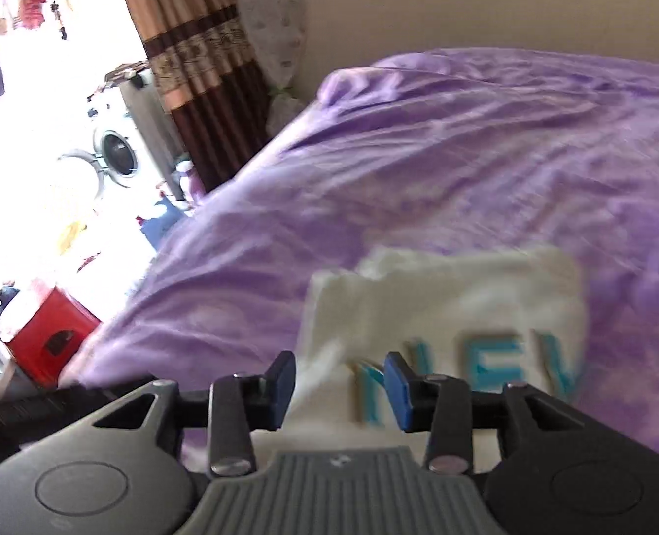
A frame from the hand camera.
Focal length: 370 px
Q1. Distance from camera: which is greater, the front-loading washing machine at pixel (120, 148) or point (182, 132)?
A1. The front-loading washing machine at pixel (120, 148) is further away.

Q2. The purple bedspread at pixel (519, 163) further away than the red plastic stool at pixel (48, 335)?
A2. no

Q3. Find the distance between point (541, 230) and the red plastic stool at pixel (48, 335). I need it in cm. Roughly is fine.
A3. Roughly 115 cm in a straight line.

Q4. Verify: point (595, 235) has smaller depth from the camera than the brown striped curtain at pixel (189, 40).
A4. yes

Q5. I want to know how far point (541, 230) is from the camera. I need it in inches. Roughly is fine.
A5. Somewhere near 14 in.

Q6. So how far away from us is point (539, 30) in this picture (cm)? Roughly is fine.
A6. It's roughly 119 cm from the lens.

